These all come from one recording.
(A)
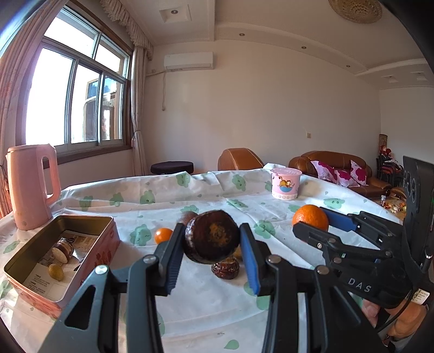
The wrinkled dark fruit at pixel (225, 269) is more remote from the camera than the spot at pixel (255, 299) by 1.3 in.
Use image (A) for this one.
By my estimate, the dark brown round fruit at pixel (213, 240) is 3.9 in from the camera.
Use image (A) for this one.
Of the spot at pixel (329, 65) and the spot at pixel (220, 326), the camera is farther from the spot at pixel (329, 65).
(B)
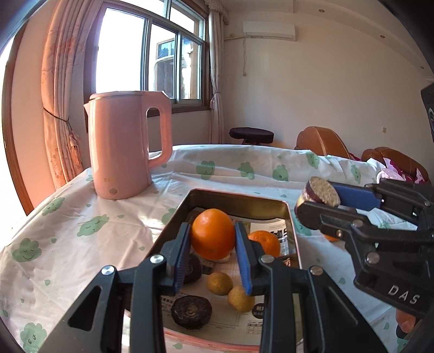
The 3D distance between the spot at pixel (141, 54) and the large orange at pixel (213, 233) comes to 62.0 in.
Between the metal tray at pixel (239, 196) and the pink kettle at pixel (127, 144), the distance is 8.9 in.
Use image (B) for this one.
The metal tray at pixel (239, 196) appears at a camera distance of 9.5 in.
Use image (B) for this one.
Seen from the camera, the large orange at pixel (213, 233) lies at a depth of 4.1 in.
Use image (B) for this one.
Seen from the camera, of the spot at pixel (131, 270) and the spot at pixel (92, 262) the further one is the spot at pixel (92, 262).
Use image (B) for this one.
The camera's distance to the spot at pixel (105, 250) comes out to 7.2 in.
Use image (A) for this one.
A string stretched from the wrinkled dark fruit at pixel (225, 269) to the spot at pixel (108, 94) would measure 90.7 in.
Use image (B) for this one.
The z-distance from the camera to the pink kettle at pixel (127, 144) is 11.1 in.
